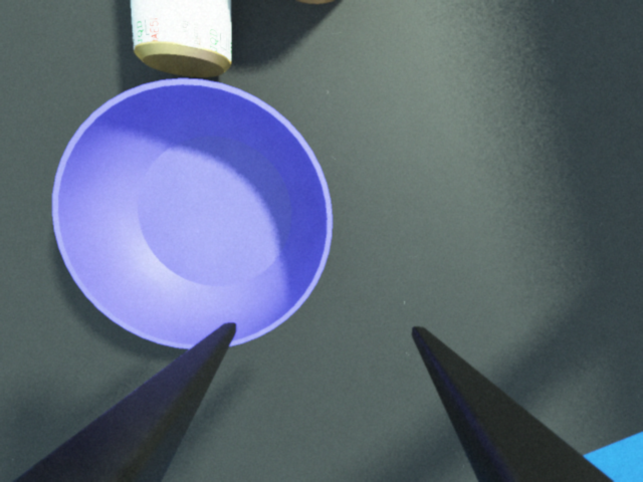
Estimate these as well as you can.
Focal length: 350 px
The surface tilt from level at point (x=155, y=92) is 86 deg.
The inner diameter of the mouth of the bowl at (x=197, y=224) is 15 cm.
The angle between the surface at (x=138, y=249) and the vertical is 47 deg.
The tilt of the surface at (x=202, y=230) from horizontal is 0 deg.
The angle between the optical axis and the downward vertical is 12 deg.
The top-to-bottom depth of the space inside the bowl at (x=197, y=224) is 5 cm.
